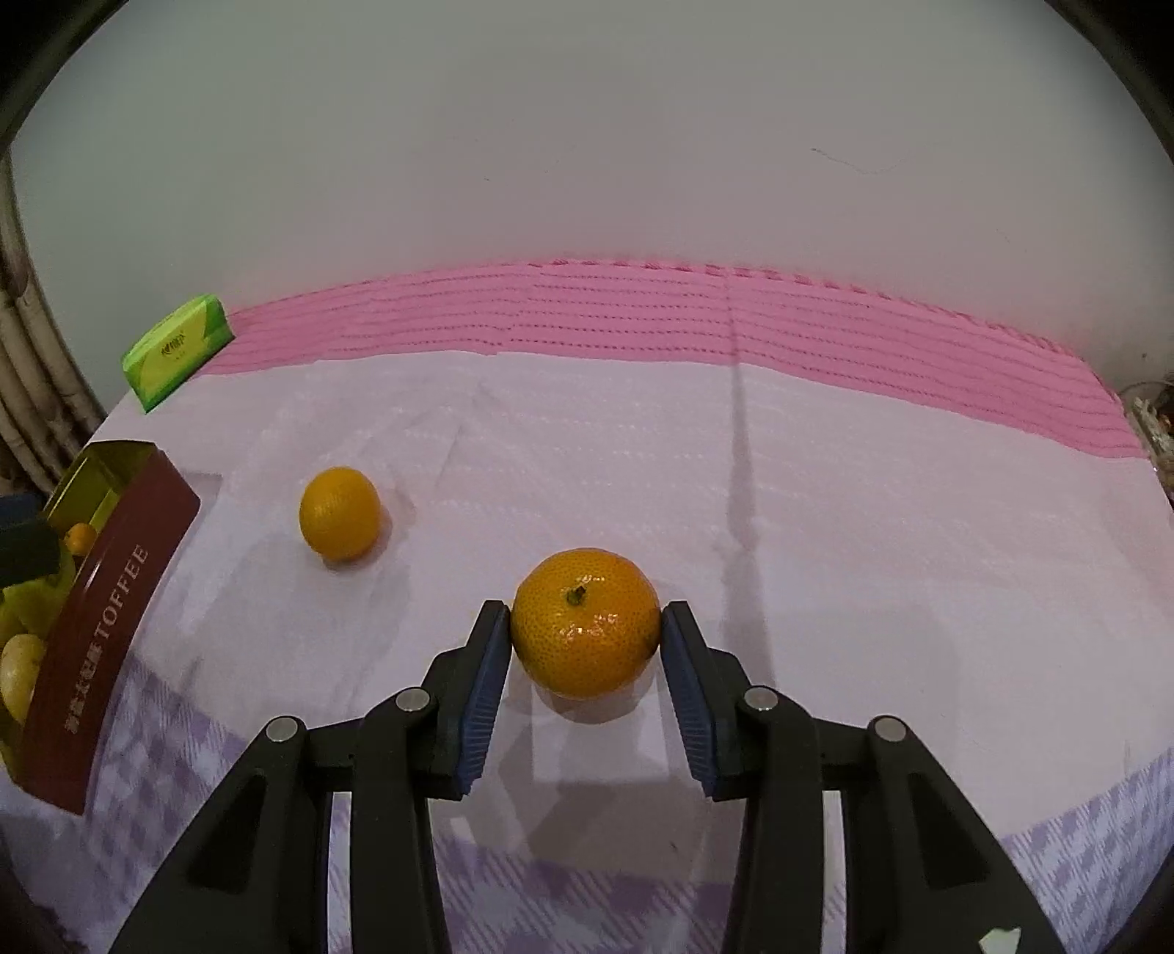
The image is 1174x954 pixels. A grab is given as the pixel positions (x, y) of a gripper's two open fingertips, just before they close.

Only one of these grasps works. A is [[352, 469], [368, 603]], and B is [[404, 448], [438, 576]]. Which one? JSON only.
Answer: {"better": "A", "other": "misses"}

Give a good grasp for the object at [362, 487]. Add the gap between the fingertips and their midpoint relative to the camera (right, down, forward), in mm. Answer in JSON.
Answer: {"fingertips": [[299, 573], [404, 489]], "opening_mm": 59, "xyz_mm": [-98, 14, 171]}

